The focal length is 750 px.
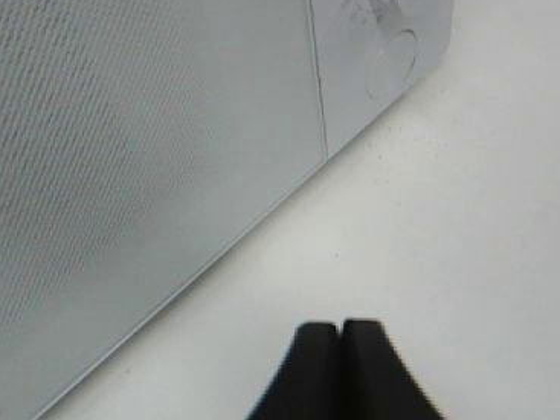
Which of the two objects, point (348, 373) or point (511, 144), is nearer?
point (348, 373)

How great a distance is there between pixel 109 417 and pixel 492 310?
5.55 inches

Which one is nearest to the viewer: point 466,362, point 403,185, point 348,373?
point 348,373

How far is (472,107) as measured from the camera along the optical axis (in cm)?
33.2

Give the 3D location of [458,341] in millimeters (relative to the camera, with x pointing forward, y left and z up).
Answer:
(268, -64, -47)

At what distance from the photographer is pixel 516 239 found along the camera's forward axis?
0.951ft

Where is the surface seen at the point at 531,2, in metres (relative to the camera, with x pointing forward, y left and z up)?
(0.376, -0.129, 0.107)

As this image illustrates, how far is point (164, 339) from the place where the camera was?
285 millimetres

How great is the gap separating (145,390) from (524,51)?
23.1 centimetres

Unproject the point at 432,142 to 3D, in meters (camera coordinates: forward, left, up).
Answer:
(0.320, -0.066, 0.029)

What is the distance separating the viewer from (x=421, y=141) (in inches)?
12.66

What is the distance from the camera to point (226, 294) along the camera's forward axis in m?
0.292

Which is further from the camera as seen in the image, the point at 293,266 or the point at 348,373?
the point at 293,266

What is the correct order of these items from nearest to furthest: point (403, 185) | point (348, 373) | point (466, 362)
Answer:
point (348, 373), point (466, 362), point (403, 185)

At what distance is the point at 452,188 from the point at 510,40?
0.330 feet

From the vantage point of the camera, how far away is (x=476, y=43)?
35.9 centimetres

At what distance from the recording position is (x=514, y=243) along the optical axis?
289 mm

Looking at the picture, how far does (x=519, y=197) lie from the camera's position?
30.1 cm

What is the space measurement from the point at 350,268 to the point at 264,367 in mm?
50

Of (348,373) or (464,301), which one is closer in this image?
(348,373)

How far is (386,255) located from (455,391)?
0.191 feet

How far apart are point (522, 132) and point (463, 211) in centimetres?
5.3

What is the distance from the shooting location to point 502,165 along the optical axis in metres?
0.311
